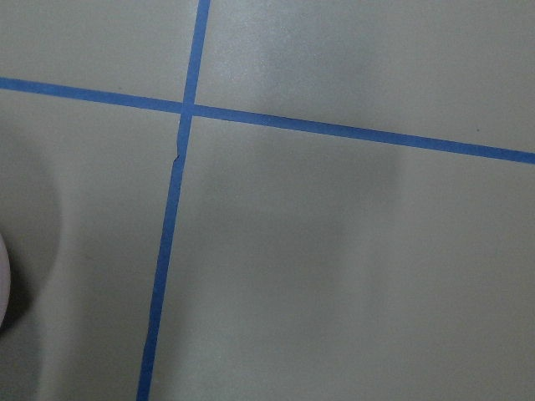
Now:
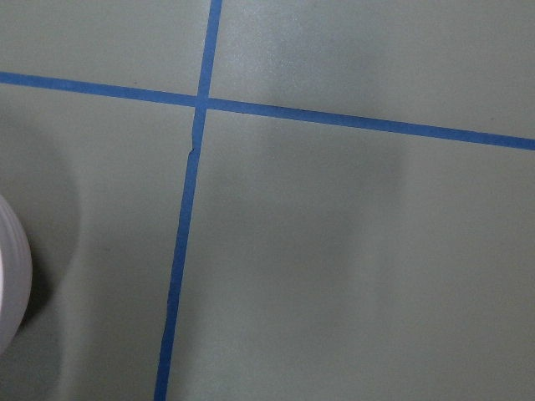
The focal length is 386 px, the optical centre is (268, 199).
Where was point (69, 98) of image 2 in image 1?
[52, 103]
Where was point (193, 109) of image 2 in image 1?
[179, 115]
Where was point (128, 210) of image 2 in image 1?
[111, 218]
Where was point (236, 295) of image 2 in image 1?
[220, 304]
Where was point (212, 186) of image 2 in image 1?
[197, 194]
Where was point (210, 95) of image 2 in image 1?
[196, 102]
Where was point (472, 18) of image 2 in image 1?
[460, 29]
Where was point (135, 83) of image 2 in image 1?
[120, 88]
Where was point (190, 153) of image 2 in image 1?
[174, 160]
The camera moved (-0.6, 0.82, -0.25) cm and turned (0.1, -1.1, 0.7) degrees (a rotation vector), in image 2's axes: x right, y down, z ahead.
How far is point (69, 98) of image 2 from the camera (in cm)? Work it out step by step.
In image 1: (52, 103)
Lens distortion: small
Corrected for the turn = (52, 103) rotated by (-0.1, 1.1, -0.7) degrees = (61, 107)
Shift in y = 107 - 98 = 9 px, too small to triangulate
Depth by eye ~ 34.0 cm
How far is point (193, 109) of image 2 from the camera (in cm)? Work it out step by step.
In image 1: (179, 115)
Lens distortion: small
Corrected for the turn = (179, 115) rotated by (-0.1, 1.1, -0.7) degrees = (186, 117)
Shift in y = 117 - 109 = 8 px, too small to triangulate
Depth by eye ~ 34.2 cm
